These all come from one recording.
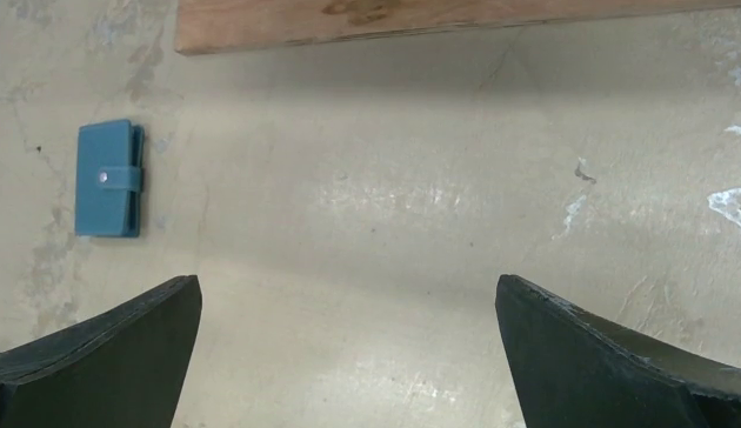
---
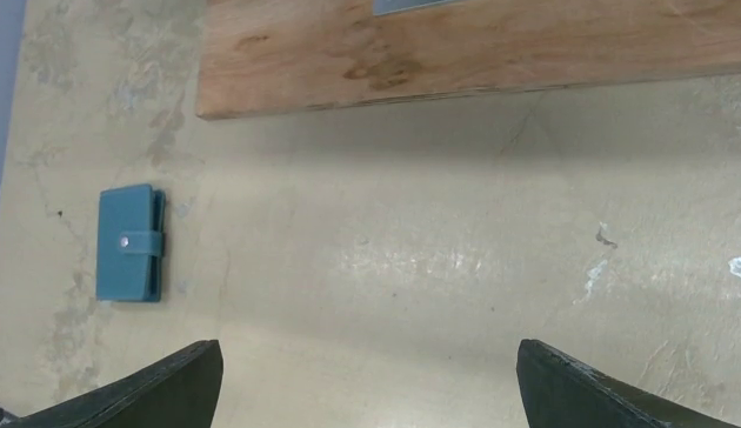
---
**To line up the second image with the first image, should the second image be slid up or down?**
up

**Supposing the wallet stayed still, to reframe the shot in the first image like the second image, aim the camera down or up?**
up

